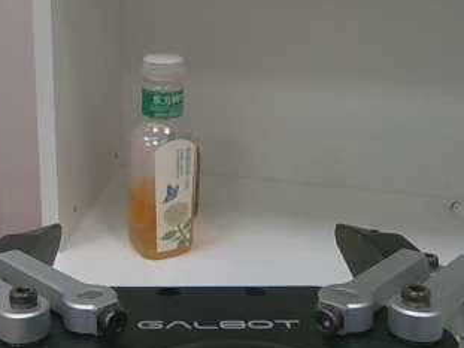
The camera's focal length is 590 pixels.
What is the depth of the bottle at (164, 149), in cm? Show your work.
Real size: about 20.5 cm
Opposite edges: (161, 257), (167, 54)
Size in pixels = sqrt((167 - 161)^2 + (257 - 54)^2) = 203 px
Depth = focal length * real size / size in pixels = 590 * 20.5 / 203 = 59.6 cm
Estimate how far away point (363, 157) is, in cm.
75.7
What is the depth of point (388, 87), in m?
0.726
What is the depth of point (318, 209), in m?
0.710
